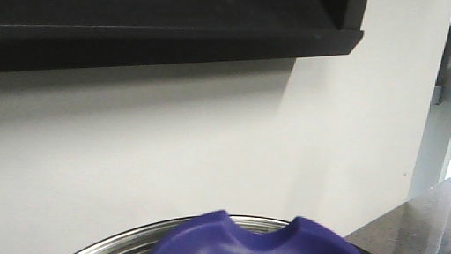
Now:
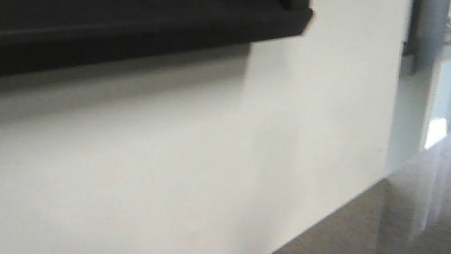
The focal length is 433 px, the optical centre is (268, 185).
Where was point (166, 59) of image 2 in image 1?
[219, 66]
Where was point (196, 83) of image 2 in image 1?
[242, 91]
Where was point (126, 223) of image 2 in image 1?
hidden
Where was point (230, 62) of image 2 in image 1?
[275, 74]
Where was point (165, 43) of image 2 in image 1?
[225, 51]
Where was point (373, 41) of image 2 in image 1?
[409, 67]
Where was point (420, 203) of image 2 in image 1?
[441, 229]
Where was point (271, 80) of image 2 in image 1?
[310, 95]
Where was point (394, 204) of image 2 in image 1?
[415, 227]
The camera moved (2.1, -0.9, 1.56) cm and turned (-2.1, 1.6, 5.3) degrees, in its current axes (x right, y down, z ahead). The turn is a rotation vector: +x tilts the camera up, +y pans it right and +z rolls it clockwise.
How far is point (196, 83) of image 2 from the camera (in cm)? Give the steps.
In image 1: (242, 91)
Lens distortion: small
Without the rotation = (242, 91) rotated by (2.1, -1.6, -5.3) degrees = (220, 77)
Disparity in x = 220 - 196 = 24 px
Pixels from centre = 220 - 268 = -48 px
Depth = (focal length × move right - pixels from centre × move ahead) / disparity = (433 × 2.1 - (-48) × 1.56) / 24 = (909.3 - (-74.88)) / 24 = 984.18 / 24 = 41.0 cm
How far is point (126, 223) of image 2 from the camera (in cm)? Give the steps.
In image 1: hidden, so can't triangulate
Depth by eye ≈ 39.7 cm
